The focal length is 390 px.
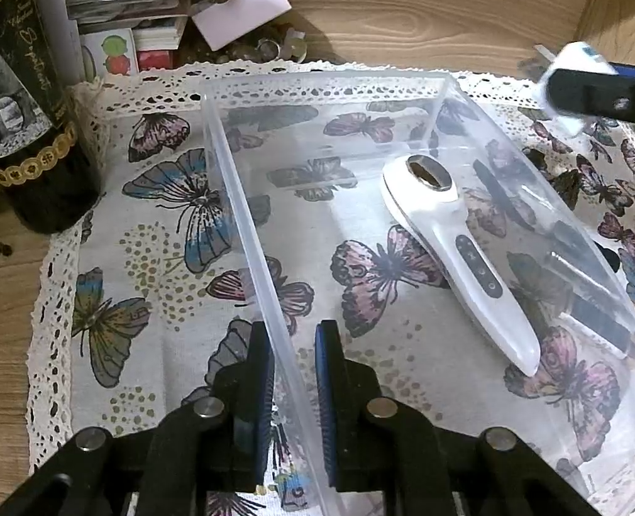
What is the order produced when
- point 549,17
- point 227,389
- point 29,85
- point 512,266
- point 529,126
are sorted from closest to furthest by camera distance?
1. point 227,389
2. point 29,85
3. point 512,266
4. point 529,126
5. point 549,17

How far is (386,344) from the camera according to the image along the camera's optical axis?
0.195 m

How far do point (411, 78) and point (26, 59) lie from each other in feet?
0.731

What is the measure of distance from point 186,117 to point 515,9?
41.5 centimetres

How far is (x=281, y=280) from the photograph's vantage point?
0.682ft

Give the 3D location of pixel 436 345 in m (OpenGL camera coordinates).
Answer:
(0.064, -0.047, -0.197)

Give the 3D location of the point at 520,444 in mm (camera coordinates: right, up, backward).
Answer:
(42, -39, -65)

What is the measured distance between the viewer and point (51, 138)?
17.6 centimetres

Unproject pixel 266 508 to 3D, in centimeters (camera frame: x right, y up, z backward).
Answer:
(-2.0, -10.8, -14.0)

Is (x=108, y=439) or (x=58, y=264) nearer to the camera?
(x=108, y=439)

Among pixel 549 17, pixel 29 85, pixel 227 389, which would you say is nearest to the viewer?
pixel 227 389

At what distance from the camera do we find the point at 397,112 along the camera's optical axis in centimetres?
23.6

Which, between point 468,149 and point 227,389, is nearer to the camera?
point 227,389

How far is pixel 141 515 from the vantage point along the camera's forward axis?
0.158 feet

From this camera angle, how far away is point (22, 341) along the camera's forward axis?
17.3 centimetres

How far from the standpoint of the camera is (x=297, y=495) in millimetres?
145

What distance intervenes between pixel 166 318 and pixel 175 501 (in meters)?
0.145

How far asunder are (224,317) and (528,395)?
17.3cm

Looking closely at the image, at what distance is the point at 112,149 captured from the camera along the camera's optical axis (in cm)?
24.7

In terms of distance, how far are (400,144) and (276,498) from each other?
0.233 meters

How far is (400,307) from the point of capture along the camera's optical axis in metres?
0.208

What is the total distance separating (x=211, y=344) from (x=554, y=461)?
195 mm
